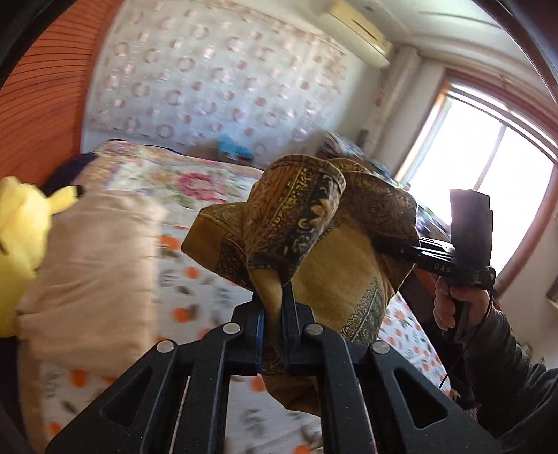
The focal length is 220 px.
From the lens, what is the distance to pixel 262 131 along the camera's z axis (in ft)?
6.236

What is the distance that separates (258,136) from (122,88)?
1390 mm

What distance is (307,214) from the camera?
99mm

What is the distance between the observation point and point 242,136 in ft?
6.156

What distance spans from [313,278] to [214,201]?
2.836ft

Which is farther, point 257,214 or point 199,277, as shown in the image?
point 199,277

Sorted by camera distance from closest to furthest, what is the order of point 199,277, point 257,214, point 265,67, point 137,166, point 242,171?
point 257,214
point 199,277
point 137,166
point 242,171
point 265,67

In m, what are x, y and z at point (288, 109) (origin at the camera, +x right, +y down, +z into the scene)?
(0.141, -1.185, 1.813)

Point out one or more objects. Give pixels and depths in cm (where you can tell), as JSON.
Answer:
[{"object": "yellow plush toy", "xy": [20, 223]}, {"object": "orange-print sheet", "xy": [195, 279], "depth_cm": 27.5}, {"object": "beige pillow", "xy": [94, 271], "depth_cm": 16.4}, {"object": "mustard-yellow garment", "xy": [334, 271]}, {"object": "floral quilt", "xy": [174, 175], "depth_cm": 95.4}, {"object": "window", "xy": [488, 182]}]

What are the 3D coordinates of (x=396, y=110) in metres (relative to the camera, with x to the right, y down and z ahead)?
(1.320, -1.325, 1.754)

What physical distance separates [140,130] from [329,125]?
1.894m

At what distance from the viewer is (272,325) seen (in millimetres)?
93

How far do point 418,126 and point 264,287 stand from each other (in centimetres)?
233.8

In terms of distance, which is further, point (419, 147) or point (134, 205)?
point (419, 147)

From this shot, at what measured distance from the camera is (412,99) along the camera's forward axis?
1.558 m

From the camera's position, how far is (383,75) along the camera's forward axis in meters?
1.707

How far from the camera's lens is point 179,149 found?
1.720m

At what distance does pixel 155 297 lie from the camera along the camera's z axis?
0.734ft
